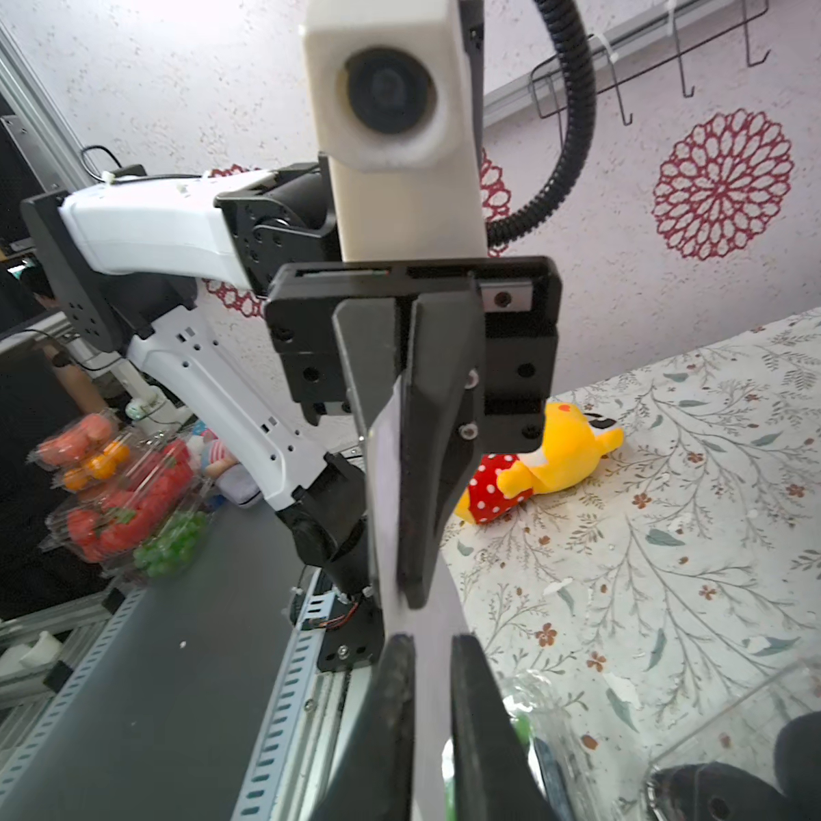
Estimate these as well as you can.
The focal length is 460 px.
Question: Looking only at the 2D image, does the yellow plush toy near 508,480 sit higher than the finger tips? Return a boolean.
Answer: true

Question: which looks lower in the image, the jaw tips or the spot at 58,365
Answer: the jaw tips

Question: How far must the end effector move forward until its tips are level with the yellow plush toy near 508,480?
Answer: ~33.8 centimetres

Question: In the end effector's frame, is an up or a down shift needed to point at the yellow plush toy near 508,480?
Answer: down

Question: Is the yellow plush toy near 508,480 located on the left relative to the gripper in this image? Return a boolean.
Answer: false

